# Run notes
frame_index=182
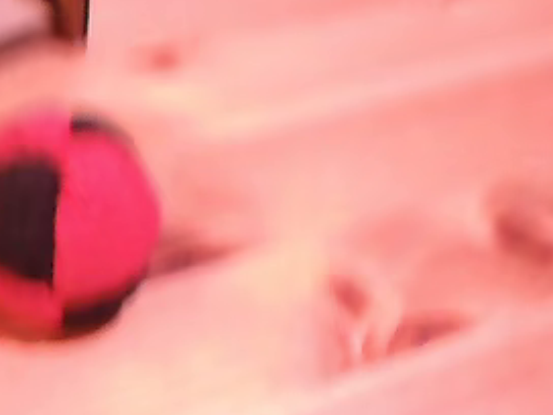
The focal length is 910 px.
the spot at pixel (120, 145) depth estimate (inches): 9.1
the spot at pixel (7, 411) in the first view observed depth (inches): 8.7
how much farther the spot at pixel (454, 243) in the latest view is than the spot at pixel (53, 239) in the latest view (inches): 3.0
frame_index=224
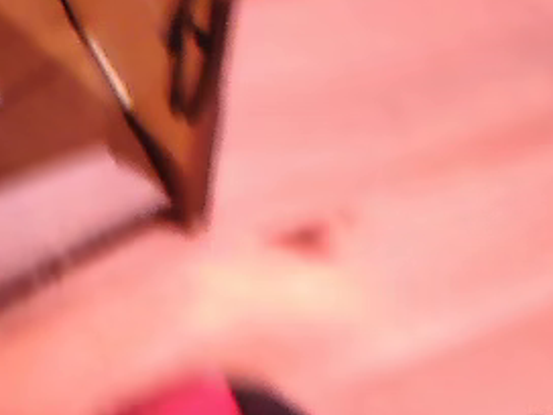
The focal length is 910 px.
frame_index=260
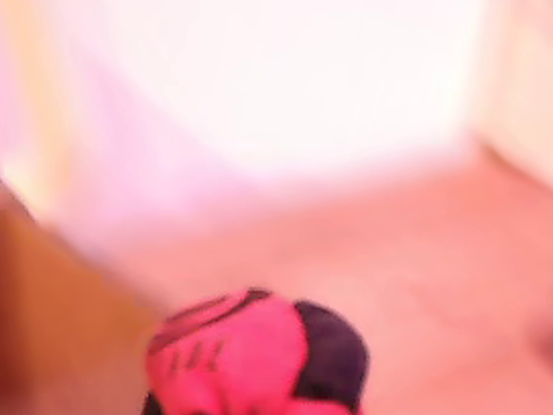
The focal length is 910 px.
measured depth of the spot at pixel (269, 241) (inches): 22.9
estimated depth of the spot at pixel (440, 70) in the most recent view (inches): 27.4
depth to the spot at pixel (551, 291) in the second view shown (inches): 9.4
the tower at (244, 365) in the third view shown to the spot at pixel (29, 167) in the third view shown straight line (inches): 12.0
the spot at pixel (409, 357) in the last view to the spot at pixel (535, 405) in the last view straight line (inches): 2.6
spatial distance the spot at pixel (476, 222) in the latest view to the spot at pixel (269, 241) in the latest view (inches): 5.5
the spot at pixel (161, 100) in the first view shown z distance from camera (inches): 12.0
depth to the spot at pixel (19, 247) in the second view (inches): 8.2
